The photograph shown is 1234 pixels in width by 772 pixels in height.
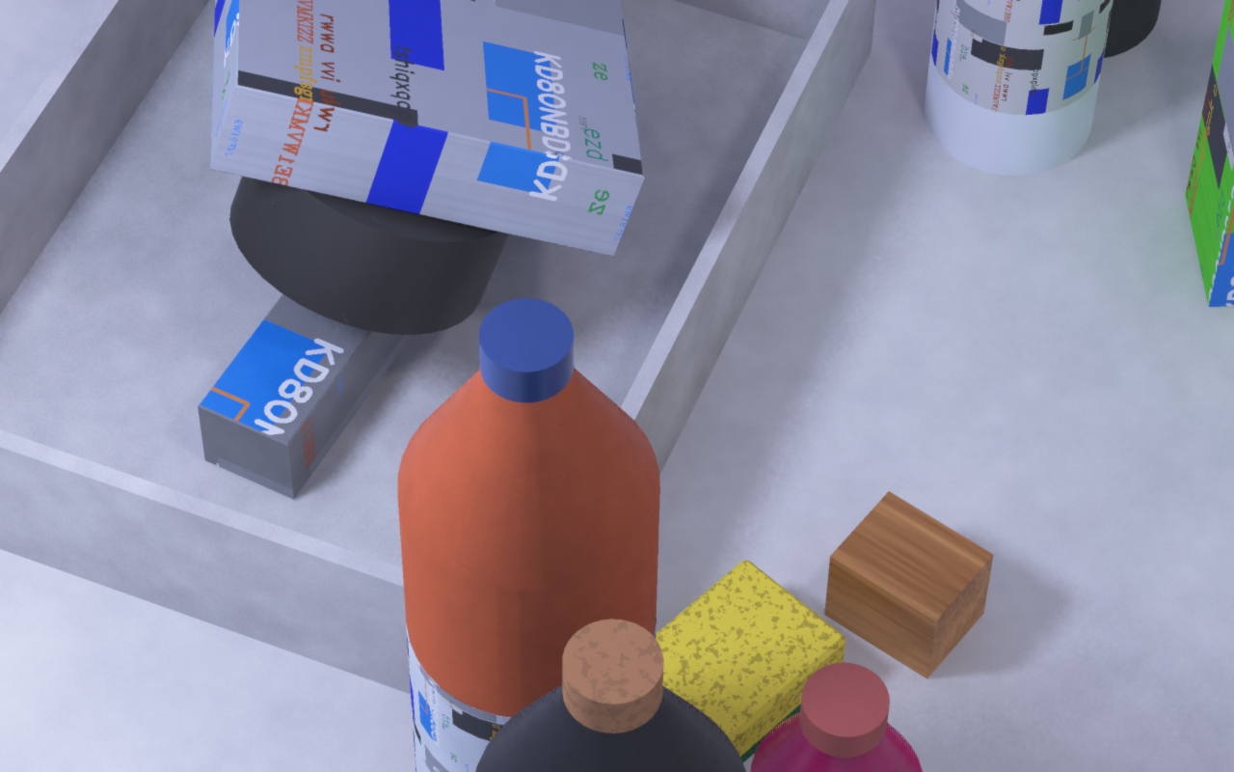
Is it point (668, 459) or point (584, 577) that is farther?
point (668, 459)

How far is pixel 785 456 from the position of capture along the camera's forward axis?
148.3 centimetres

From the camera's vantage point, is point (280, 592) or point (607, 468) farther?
point (280, 592)

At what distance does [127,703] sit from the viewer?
55.32 inches

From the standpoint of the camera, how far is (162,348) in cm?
151.2

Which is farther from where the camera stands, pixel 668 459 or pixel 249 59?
pixel 668 459

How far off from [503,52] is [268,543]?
9.01 inches

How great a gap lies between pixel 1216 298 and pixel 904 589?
0.232 meters

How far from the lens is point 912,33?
163.4 cm

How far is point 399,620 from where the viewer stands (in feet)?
4.493

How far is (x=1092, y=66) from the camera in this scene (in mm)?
1546

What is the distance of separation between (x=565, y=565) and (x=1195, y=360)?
0.452m

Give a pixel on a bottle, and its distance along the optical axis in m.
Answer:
(518, 532), 1.150 m

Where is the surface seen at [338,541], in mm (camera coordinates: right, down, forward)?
(-114, 64, 1451)

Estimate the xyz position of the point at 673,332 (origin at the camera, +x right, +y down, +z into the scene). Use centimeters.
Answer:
(2.3, -2.2, 142.8)

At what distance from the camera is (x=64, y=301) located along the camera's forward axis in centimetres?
152.7

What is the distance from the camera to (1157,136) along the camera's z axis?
5.236ft

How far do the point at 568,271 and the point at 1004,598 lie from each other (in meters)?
0.246
